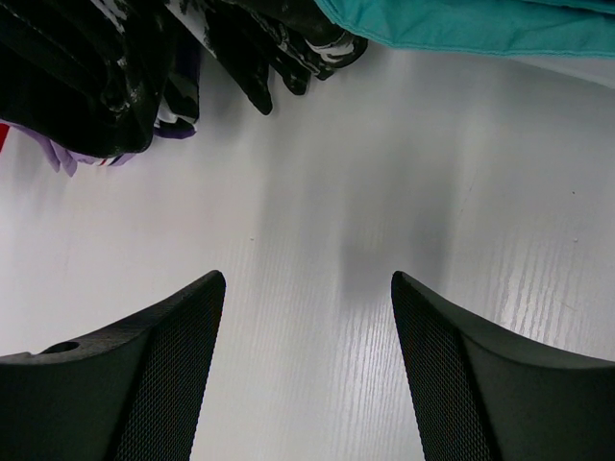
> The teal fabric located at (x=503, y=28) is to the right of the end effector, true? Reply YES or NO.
YES.
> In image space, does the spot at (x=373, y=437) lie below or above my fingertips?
In the frame, the spot at (x=373, y=437) is below the fingertips.
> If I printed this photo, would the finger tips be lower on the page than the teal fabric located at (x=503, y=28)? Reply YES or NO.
YES.
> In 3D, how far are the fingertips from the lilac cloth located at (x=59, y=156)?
Estimated at 22 cm.
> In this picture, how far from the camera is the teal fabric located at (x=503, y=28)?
The camera is 11 cm from the teal fabric located at (x=503, y=28).
